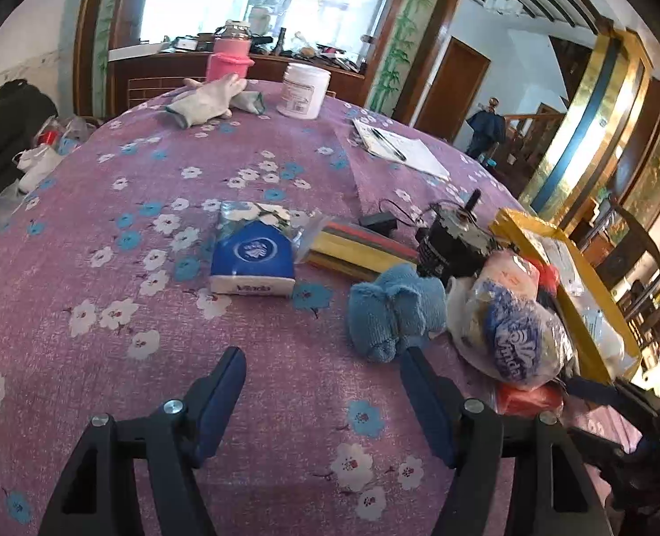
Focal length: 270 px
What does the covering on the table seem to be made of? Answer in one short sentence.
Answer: It seems to be made of woven fabric.
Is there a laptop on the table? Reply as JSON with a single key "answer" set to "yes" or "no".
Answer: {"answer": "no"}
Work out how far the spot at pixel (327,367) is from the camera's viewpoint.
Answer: about 15.0 centimeters
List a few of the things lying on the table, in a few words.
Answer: gloves, white tub, pen, paper, yellow tray
